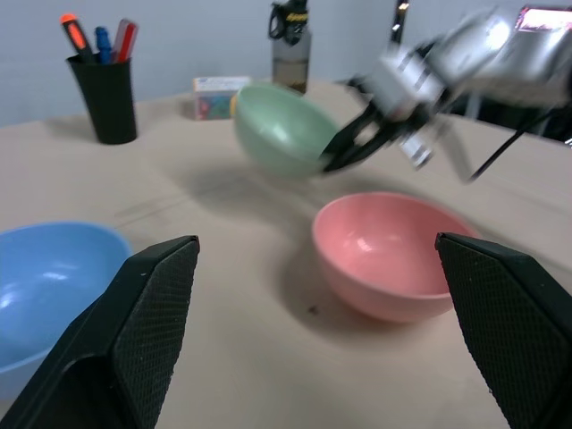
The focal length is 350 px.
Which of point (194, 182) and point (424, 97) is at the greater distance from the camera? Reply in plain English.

I'd go with point (194, 182).

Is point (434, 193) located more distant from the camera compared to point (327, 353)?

Yes.

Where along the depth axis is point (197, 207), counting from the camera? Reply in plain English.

That's 0.401 meters.

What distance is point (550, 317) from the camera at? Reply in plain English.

0.061 meters, roughly.

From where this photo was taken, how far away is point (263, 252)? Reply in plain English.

Estimated at 0.336 meters.

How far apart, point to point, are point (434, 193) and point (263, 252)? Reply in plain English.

Best guess: 0.236 meters.

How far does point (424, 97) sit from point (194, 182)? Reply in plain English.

Approximately 0.286 meters.

